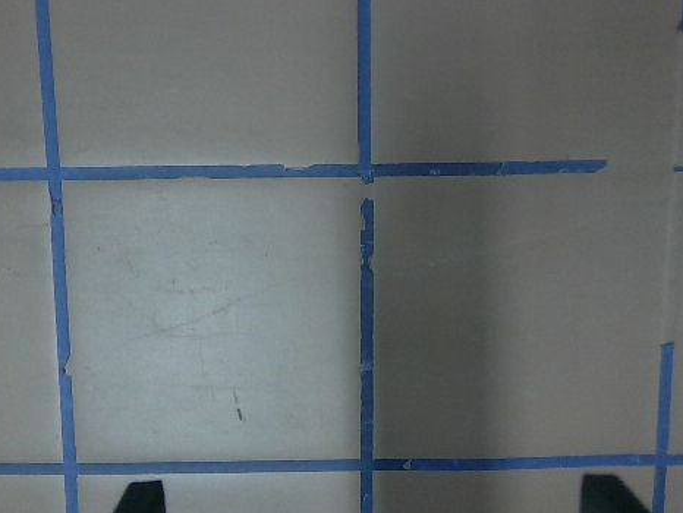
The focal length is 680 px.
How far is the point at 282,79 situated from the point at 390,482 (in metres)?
0.334

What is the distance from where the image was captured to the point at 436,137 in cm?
52.2

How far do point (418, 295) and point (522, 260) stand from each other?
86 millimetres

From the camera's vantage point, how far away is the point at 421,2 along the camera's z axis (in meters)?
0.508

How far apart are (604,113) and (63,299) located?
1.453ft

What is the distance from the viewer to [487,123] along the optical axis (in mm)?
523

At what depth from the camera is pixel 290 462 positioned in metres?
0.554

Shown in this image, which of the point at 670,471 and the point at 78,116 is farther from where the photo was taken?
the point at 670,471

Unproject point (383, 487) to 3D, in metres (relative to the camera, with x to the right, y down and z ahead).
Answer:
(0.034, 0.189, 0.561)

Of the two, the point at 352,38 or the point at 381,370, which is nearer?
the point at 352,38

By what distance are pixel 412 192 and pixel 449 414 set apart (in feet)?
0.595

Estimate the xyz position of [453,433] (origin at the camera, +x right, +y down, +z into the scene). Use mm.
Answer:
(91, 143, 557)

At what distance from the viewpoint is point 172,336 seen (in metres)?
0.536

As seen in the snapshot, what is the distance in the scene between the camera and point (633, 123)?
1.731ft

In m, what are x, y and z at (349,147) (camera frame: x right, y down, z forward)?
(0.006, -0.084, 0.520)

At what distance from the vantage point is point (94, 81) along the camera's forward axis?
0.505 meters

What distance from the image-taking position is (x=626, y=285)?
21.47 inches

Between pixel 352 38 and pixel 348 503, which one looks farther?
pixel 348 503

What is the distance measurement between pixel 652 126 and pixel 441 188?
0.167 metres

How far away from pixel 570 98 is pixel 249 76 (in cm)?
24.4

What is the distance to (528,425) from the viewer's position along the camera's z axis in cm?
55.9
